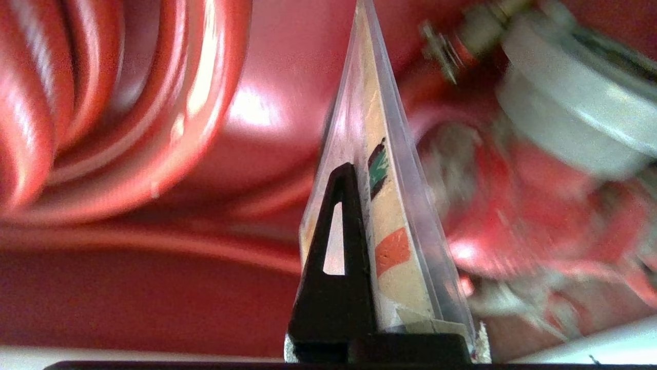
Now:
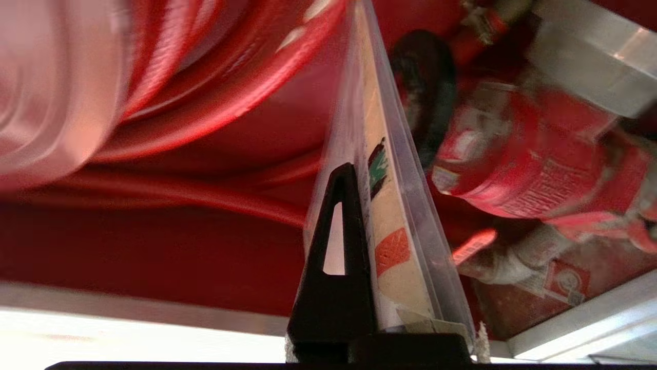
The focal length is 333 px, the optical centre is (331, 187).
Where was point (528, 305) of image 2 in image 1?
[523, 333]
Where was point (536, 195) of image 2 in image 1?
[507, 254]
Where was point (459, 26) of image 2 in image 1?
[423, 58]
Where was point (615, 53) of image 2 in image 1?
[586, 112]
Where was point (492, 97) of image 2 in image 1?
[456, 146]
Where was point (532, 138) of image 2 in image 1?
[499, 196]
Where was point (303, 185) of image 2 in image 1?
[278, 218]
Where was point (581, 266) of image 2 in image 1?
[578, 299]
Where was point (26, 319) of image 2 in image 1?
out of view
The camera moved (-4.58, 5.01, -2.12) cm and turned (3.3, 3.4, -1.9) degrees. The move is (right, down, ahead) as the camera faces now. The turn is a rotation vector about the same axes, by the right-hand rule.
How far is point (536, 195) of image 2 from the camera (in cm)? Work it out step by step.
In image 1: (507, 254)
Lens distortion: small
With the camera's turn undone = (507, 254) rotated by (-3.3, -3.4, 1.9) degrees = (482, 277)
Disparity in y = 277 − 195 = 82 px
Pixels from centre = 277 − 187 = 90 px
Depth = (focal length × move down − pixels from centre × move ahead) / disparity = (333 × 5.01 − 90 × (-2.12)) / 82 = (1668.33 − (-190.8)) / 82 = 1859.13 / 82 = 22.7 cm
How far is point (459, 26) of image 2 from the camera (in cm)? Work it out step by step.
In image 1: (423, 58)
Lens distortion: small
With the camera's turn undone = (423, 58) rotated by (-3.3, -3.4, 1.9) degrees = (404, 84)
Disparity in y = 84 − 26 = 58 px
Pixels from centre = 84 − 187 = -103 px
Depth = (focal length × move down − pixels from centre × move ahead) / disparity = (333 × 5.01 − (-103) × (-2.12)) / 58 = (1668.33 − 218.36) / 58 = 1449.97 / 58 = 25.0 cm
